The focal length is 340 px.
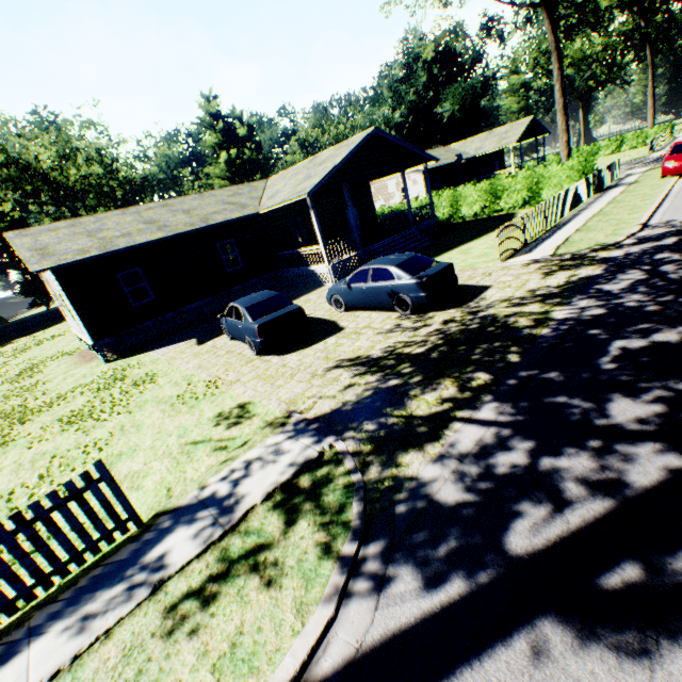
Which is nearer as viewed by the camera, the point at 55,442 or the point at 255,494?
the point at 255,494

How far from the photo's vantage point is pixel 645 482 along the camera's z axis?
3.76m

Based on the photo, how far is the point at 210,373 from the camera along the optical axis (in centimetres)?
1070

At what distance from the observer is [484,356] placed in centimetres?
703

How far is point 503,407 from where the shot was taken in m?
5.49

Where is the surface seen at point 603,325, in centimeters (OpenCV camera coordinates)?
(534, -31, 693)

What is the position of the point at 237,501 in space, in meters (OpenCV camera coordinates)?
(-1.55, 2.40, 5.10)

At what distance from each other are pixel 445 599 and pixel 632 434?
3.21 metres

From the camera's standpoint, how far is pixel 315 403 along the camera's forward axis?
7262 mm

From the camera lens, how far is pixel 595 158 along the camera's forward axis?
1947 cm

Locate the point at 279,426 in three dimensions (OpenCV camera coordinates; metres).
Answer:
(-1.20, 1.68, 6.67)

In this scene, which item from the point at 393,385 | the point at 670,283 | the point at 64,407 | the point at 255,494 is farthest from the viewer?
the point at 64,407

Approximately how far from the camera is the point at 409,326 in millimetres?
9742

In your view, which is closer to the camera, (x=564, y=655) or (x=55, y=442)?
(x=564, y=655)

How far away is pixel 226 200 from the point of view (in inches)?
805

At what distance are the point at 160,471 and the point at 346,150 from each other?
54.1 ft

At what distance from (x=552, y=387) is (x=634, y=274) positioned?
5650 mm

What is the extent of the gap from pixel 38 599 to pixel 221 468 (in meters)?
2.70

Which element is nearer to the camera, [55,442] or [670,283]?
[670,283]

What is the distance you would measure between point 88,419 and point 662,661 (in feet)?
40.3

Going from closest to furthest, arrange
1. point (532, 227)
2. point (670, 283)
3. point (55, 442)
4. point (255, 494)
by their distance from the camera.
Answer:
point (255, 494) < point (670, 283) < point (55, 442) < point (532, 227)

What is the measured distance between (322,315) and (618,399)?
9.60 m

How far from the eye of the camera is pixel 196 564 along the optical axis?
14.1 ft
